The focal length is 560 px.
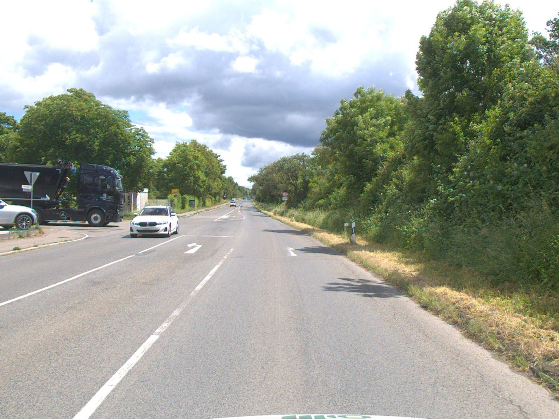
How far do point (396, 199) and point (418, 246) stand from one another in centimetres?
968

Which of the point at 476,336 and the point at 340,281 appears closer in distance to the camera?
the point at 476,336

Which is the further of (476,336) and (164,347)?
(476,336)

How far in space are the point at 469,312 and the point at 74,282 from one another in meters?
7.34

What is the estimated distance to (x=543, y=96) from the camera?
14369mm

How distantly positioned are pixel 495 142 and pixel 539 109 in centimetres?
135

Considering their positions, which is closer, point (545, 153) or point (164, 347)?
point (164, 347)

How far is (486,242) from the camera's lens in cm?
1270

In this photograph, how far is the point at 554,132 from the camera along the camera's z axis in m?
11.0

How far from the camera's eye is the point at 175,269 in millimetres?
13201

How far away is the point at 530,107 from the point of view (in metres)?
14.3

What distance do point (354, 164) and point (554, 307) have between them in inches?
1154

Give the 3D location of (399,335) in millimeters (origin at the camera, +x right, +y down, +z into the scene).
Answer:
(1439, 1439, 6715)

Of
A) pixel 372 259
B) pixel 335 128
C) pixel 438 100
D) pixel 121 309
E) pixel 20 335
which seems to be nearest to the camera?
pixel 20 335

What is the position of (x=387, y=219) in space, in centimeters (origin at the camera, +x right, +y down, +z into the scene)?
(433, 39, 2240)

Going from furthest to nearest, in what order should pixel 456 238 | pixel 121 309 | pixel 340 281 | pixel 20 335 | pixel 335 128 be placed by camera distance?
pixel 335 128
pixel 456 238
pixel 340 281
pixel 121 309
pixel 20 335

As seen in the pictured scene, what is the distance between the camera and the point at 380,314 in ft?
26.3

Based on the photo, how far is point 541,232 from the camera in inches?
377

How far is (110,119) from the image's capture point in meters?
45.7

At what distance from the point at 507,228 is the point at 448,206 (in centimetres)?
646

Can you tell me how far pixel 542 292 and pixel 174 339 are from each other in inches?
232

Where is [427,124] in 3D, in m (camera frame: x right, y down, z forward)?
(5.53, -3.04, 20.92)

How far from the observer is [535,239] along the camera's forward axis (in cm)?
973
